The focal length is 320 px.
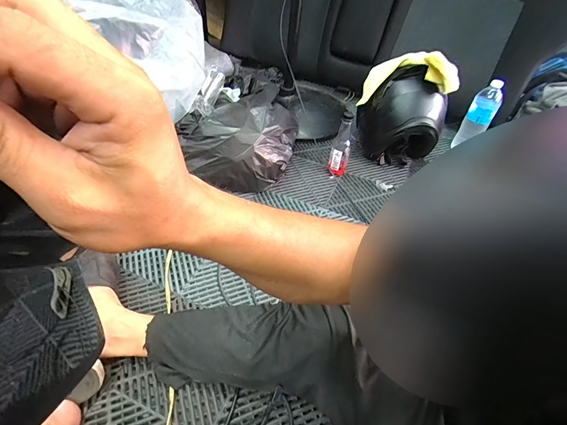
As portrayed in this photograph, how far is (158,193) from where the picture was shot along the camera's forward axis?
5.74 inches

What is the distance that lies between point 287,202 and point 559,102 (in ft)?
3.02

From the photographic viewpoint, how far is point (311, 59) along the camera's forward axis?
1.30 m

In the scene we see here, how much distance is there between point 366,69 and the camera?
3.807ft

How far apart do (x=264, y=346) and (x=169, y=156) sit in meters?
0.44

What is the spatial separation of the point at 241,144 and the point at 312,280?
0.57 metres

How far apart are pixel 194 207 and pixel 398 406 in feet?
1.39

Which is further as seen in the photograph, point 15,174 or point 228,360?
point 228,360

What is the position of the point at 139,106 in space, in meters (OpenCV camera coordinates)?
(-0.057, -0.042, 0.127)

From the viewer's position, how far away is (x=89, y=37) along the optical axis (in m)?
0.13

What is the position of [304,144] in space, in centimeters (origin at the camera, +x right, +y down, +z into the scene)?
(7.0, -22.8, 108.3)

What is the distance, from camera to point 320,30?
120.1 cm

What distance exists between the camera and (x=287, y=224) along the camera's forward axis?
264mm

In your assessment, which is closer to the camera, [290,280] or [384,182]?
[290,280]

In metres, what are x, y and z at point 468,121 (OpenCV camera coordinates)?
(0.597, -0.295, 1.034)

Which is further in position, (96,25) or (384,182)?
(384,182)

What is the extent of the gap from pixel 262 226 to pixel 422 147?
924mm

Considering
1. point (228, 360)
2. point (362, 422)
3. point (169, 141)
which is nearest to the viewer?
point (169, 141)

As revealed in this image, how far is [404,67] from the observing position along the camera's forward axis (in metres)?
0.89

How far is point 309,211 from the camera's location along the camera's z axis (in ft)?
2.90

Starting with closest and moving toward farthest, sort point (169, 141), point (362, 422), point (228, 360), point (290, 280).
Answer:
point (169, 141) → point (290, 280) → point (362, 422) → point (228, 360)

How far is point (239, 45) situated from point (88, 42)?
1475mm

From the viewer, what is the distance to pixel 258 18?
1.22 metres
